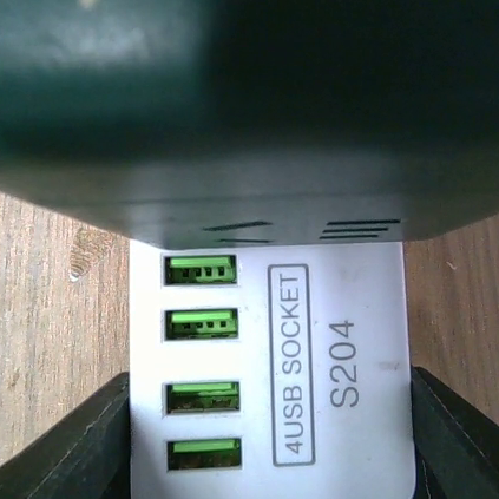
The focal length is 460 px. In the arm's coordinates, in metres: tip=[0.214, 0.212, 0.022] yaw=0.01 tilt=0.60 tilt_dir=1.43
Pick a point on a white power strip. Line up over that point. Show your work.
White power strip: pixel (271, 407)
Spot straight below the gripper: (272, 396)
Error right in the image ≈ -0.002 m
Error up in the image ≈ 0.002 m
Image right, in the arm's axes = (cos(yaw), sin(yaw)) = (cos(0.01), sin(0.01)) = (1.000, 0.010)
Image up, in the arm's axes = (-sin(yaw), cos(yaw)) = (-0.010, 1.000)
Move = error right * image right + error up * image up = -0.002 * (1.000, 0.010) + 0.002 * (-0.010, 1.000) = (-0.002, 0.002) m
Target = tip + move = (0.214, 0.212) + (-0.002, 0.002) = (0.212, 0.214) m
Length of the move = sqrt((-0.002)^2 + 0.002^2) = 0.003 m
Already lined up (within 0.02 m)? 0.003 < 0.02, so yes
